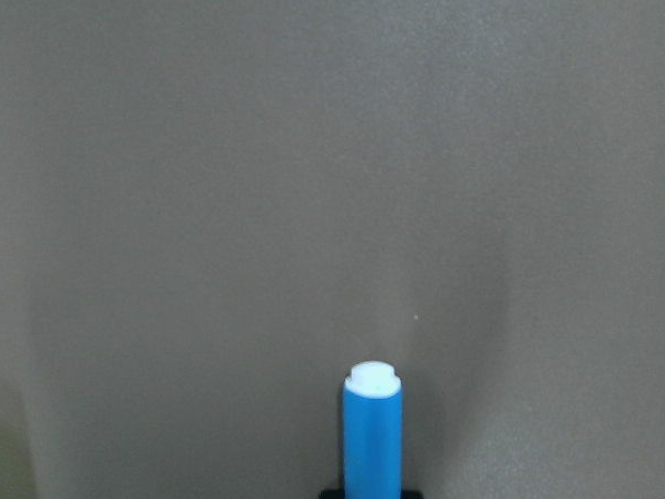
[request] Tell me the distance from the viewpoint to the point at (169, 431). Tell me briefly.
[reply] I'd estimate 6 in.
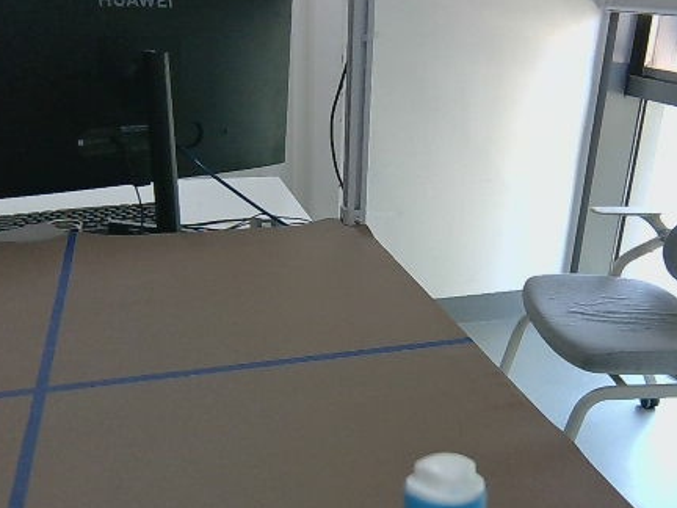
[request] Tell me the distance from the viewpoint to the point at (168, 290). Tell me briefly.
[reply] I'd estimate 33 in.
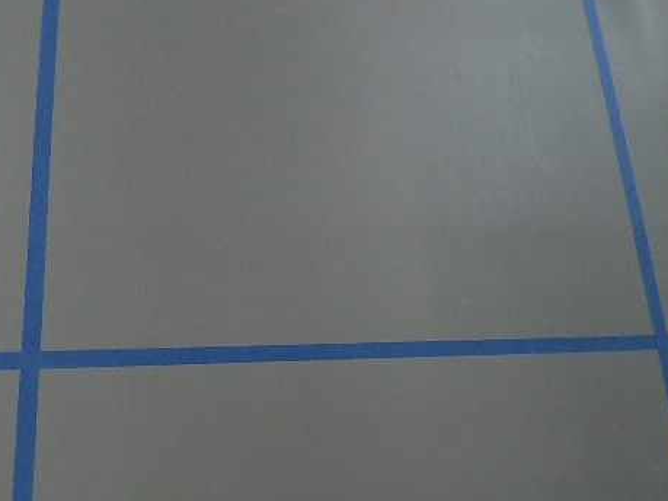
[request] Tell me the distance from the viewpoint to the point at (221, 25). Tell me briefly.
[reply] I'd estimate 18 in.
